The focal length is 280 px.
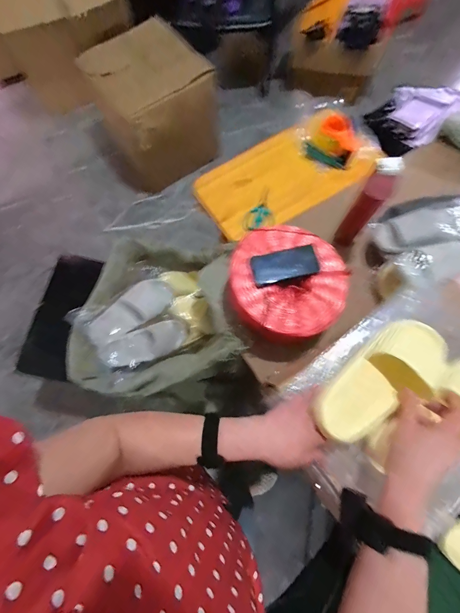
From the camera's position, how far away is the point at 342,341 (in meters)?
0.49

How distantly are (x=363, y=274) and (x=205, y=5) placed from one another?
6.014 feet

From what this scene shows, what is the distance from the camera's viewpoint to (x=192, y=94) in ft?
4.76

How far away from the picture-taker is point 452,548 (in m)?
0.63

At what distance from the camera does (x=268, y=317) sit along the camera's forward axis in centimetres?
66.8

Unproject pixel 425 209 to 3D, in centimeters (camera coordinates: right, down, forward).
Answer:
(52.1, -25.9, 74.0)

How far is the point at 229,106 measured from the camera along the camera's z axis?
1.72 m

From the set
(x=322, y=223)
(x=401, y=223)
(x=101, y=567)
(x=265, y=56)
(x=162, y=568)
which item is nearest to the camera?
(x=101, y=567)

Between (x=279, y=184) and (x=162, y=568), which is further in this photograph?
(x=279, y=184)

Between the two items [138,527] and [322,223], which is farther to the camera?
[322,223]

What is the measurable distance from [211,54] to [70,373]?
2.05 metres

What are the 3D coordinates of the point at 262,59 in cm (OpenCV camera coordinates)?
(20.2, -155.1, 174.7)

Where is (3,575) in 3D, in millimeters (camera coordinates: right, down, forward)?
(-135, 160, 165)

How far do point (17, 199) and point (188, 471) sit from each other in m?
2.11

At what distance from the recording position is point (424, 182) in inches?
42.18

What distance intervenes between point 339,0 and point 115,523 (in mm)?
2430

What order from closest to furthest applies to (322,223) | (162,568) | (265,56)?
1. (162,568)
2. (322,223)
3. (265,56)

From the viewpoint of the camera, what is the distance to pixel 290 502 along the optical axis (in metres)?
1.12

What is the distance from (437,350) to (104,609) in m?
0.54

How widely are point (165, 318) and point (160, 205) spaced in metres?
1.07

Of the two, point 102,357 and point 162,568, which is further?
point 102,357

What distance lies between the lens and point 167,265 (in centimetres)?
92.3

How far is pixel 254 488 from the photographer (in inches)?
49.74
